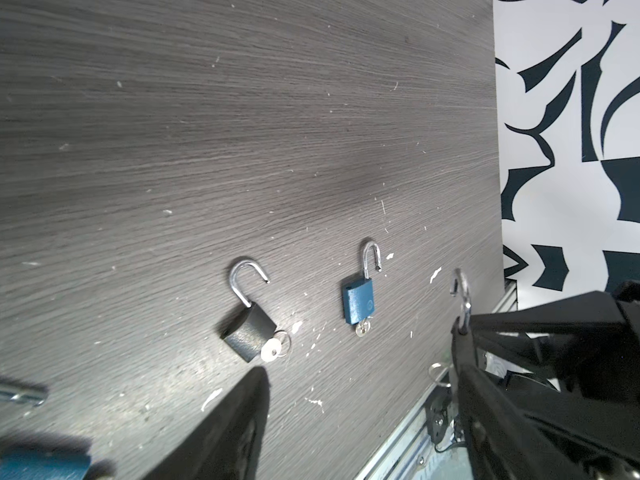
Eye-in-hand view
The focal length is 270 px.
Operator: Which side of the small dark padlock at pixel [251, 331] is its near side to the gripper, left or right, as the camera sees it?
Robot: Right.
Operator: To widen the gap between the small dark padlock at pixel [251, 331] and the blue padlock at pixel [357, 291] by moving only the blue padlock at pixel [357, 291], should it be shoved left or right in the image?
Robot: Right.
